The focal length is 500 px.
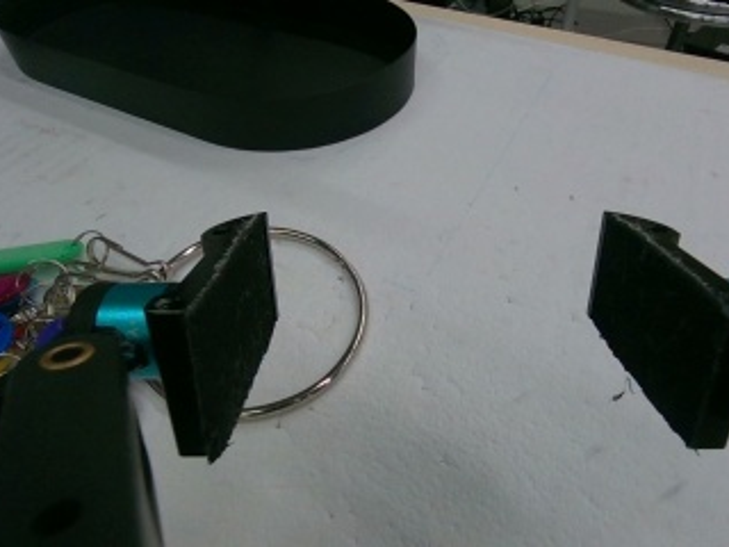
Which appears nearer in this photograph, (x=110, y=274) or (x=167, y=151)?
(x=110, y=274)

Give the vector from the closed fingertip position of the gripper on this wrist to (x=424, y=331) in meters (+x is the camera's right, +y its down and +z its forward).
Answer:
(0.007, 0.015, 0.069)

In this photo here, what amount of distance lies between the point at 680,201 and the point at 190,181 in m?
0.235

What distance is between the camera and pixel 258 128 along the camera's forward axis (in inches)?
9.96

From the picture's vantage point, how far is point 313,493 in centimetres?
14.4

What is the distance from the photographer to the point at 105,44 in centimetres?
36.1

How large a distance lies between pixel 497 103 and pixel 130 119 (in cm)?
21.3

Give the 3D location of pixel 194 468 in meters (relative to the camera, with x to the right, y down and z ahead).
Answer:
(-0.050, 0.058, 0.151)

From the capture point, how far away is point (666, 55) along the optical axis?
34.3 centimetres

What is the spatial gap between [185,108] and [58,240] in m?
0.090

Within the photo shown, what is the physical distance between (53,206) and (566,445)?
241 millimetres

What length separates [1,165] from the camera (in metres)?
0.264

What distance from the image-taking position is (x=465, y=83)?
1.008ft

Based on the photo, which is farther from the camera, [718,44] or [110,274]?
[718,44]

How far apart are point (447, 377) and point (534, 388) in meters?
0.029

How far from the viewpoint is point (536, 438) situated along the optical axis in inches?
5.91

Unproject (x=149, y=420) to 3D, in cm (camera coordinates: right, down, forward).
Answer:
(-6.8, 4.7, 16.2)

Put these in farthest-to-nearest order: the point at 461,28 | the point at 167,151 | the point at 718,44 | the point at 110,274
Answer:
1. the point at 718,44
2. the point at 461,28
3. the point at 167,151
4. the point at 110,274

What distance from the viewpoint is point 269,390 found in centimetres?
16.7

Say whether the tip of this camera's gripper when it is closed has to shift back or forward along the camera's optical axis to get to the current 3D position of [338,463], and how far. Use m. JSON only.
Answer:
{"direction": "forward", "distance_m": 0.037}

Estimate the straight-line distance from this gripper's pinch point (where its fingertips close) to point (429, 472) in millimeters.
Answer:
63

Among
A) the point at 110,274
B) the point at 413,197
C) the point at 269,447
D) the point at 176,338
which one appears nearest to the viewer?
the point at 176,338

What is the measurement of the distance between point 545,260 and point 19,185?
0.826ft

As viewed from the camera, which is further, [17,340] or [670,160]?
[670,160]

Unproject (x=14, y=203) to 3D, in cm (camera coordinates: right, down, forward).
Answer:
(-16.4, -3.3, 24.1)

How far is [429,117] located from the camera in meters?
0.281

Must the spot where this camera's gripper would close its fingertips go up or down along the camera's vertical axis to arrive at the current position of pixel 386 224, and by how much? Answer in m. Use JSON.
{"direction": "up", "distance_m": 0.028}
